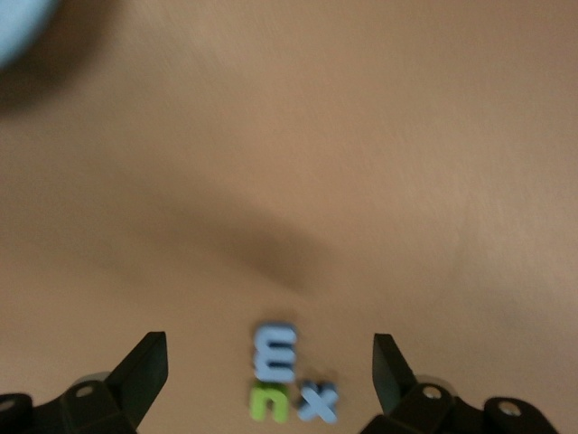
Query: please estimate depth for the spot at pixel 333,24
Roughly is fine.
Result: about 18cm
Query: distance camera the spot at pixel 254,287
Roughly is fine.
Result: about 21cm
Query: Does the spot at pixel 396,98 lie farther from the camera than the spot at pixel 340,362? Write 1 for yes and 0 for no.
Result: 0
Query: Along the viewing direction, how far away is the spot at pixel 390,230? Roughly is fine.
Result: about 20cm
Query: Compute the depth of the spot at pixel 64,141 in camera coordinates. Roughly is fine.
Result: about 19cm
